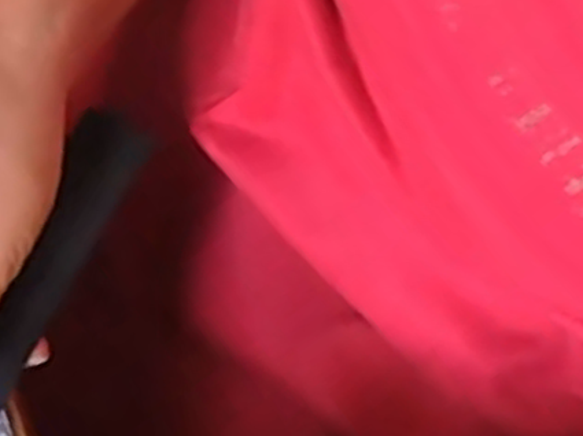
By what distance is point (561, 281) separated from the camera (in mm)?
302

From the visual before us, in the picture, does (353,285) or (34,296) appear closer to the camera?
(34,296)

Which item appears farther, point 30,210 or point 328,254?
point 328,254

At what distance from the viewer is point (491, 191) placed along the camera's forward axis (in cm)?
29.7

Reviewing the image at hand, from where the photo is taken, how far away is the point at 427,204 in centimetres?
31.4

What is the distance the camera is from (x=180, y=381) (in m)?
0.483

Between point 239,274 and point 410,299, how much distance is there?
85 mm

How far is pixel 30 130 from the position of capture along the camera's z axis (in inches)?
11.18

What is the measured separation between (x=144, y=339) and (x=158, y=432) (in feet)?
0.149

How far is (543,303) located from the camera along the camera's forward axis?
12.34 inches

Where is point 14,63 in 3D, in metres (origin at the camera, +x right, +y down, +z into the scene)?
(-0.081, -0.045, 0.282)

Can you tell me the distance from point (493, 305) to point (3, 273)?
0.151m

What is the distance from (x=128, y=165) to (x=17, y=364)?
72 mm

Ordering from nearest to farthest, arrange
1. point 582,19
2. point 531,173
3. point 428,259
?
point 582,19, point 531,173, point 428,259

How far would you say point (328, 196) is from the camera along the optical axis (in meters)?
0.338

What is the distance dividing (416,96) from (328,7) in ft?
0.133

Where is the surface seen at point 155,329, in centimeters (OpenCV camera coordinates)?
(-6.5, 5.3, 47.4)

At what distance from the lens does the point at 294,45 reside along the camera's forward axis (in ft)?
1.065

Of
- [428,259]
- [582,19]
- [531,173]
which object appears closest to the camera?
[582,19]

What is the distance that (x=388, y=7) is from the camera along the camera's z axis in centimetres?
29.7

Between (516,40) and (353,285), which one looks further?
(353,285)

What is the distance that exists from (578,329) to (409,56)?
9.8 centimetres

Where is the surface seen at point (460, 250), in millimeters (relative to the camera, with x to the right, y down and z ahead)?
(52, 10, 315)
